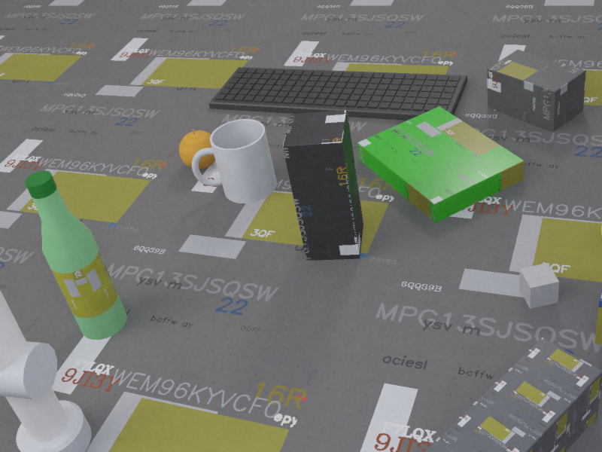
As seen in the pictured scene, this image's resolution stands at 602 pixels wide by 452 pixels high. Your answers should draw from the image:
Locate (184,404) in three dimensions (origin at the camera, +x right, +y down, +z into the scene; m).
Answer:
(-0.131, 0.202, 0.884)

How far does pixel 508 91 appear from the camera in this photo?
1.203m

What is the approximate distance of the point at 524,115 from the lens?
120.1 cm

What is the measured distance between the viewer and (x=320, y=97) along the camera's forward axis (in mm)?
1335

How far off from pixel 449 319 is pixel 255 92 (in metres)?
0.636

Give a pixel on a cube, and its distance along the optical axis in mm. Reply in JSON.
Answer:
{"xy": [539, 285], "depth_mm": 891}

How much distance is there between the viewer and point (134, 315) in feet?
3.323

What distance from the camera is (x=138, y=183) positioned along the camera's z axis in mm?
1252

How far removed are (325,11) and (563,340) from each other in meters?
0.996

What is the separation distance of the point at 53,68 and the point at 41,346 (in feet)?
3.310

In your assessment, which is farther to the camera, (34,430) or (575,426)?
(34,430)

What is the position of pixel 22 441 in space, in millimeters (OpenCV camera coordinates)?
(-297, 230, 836)

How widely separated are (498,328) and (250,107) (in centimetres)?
65.1

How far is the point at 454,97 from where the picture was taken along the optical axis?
1.270m

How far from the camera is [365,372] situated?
0.877 metres

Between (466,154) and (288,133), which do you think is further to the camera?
(466,154)

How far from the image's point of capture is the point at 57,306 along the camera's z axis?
105.0 centimetres

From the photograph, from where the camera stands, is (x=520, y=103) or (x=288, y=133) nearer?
(x=288, y=133)
